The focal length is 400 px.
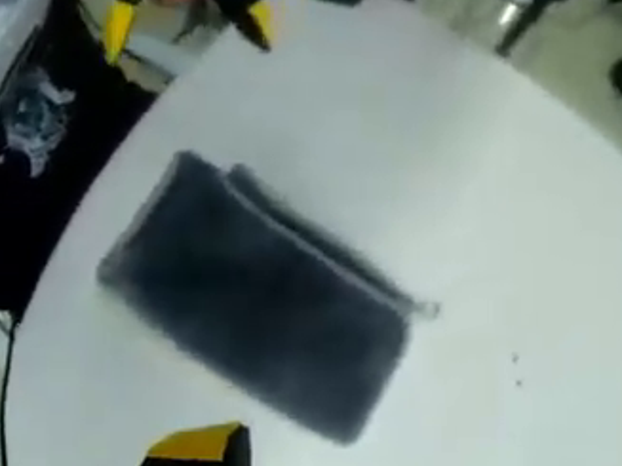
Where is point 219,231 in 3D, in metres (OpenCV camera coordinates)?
(-0.103, -0.003, 0.444)

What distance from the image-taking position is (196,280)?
1.370ft

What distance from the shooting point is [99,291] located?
1.401 feet

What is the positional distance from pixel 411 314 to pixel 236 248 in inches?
8.41

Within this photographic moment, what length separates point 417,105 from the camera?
0.549m

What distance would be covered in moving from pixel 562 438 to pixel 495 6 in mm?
2091

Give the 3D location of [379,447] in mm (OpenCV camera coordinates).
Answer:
(63, 239, 401)

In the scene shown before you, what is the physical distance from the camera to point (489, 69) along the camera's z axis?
596mm

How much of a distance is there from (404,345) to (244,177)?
9.64 inches

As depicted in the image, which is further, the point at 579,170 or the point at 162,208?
the point at 579,170

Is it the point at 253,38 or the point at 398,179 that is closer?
the point at 253,38

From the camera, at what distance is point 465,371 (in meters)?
0.436

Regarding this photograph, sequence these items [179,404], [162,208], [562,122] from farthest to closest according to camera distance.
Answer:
[562,122] > [162,208] > [179,404]

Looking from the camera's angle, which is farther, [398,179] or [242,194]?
[398,179]

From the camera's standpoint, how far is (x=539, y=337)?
457 mm

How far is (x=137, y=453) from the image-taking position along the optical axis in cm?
37.6

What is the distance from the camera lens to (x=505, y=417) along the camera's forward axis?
420 millimetres

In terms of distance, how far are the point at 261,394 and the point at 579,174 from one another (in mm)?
582

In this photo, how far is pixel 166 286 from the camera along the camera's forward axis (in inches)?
16.07

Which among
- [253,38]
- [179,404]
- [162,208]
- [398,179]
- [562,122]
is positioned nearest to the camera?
[253,38]

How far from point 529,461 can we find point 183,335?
446mm

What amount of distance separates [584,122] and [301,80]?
1.671 ft

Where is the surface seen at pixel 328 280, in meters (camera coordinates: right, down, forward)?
(0.018, 0.050, 0.430)
